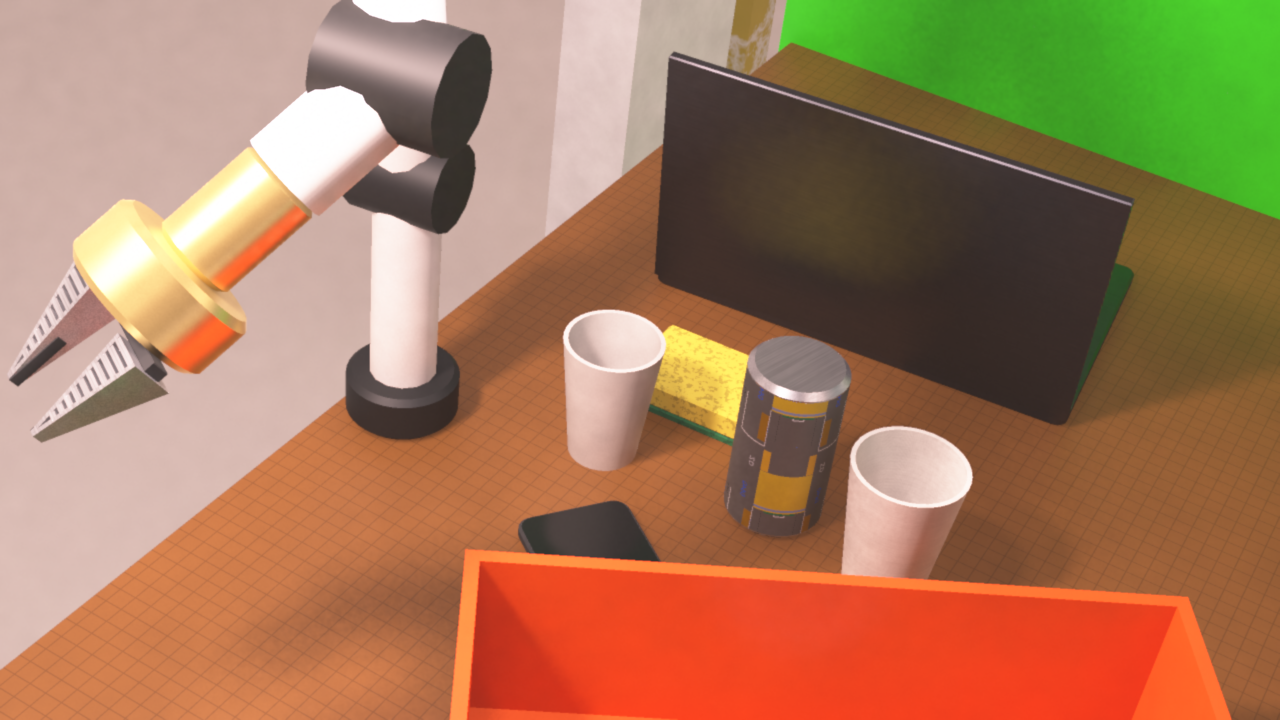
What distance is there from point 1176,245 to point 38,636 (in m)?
1.400

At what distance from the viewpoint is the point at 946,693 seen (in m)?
1.031

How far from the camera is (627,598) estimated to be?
38.63 inches

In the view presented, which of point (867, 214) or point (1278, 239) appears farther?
point (1278, 239)

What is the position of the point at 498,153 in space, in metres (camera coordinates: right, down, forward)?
(-0.246, -0.359, 3.126)

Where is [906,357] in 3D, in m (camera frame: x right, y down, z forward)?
(0.196, -0.002, 1.325)

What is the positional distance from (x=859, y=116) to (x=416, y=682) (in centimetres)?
47.5

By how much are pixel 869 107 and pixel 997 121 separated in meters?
0.119

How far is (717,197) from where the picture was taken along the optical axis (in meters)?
1.308

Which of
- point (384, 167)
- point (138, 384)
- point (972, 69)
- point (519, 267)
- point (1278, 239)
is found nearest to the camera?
point (138, 384)

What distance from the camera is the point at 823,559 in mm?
1166

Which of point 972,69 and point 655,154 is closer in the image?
point 655,154

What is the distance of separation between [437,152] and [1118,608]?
0.461m

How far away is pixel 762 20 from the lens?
2.656 m

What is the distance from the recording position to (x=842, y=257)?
4.235 feet

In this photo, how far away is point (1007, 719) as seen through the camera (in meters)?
1.046

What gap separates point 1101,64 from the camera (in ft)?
5.193
